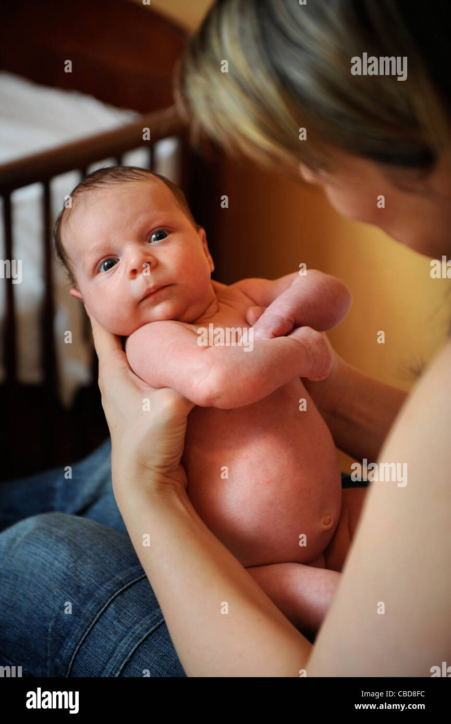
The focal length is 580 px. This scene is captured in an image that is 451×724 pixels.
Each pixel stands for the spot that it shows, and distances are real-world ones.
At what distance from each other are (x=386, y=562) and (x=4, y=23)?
255 cm

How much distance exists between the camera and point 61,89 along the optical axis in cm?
245

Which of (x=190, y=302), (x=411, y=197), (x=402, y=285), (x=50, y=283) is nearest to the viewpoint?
(x=411, y=197)

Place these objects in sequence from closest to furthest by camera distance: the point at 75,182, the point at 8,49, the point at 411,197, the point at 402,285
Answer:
the point at 411,197 < the point at 402,285 < the point at 75,182 < the point at 8,49

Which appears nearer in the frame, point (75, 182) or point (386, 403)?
point (386, 403)

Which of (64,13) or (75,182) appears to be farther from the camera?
(64,13)

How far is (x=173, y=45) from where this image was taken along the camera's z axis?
266cm

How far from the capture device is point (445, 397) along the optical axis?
355 millimetres

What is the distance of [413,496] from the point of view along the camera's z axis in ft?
1.17

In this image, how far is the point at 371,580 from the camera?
370 mm

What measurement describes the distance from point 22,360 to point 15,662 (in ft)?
4.01

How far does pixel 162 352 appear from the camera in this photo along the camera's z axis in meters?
0.53

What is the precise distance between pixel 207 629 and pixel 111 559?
228 millimetres

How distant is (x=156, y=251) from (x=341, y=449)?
0.37m

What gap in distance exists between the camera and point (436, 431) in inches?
13.9

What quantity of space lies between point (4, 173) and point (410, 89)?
1.12m

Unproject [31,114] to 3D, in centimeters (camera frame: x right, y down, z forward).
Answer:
(-78, -99, 231)

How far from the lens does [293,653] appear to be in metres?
0.43

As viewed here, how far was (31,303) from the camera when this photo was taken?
1.74 metres

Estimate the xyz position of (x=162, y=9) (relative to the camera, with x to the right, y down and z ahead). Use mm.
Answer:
(-276, -1554, 2551)

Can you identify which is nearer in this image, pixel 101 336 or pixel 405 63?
pixel 405 63

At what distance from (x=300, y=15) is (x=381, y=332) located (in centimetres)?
60

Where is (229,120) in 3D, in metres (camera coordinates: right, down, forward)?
(0.00, -0.16, 0.39)
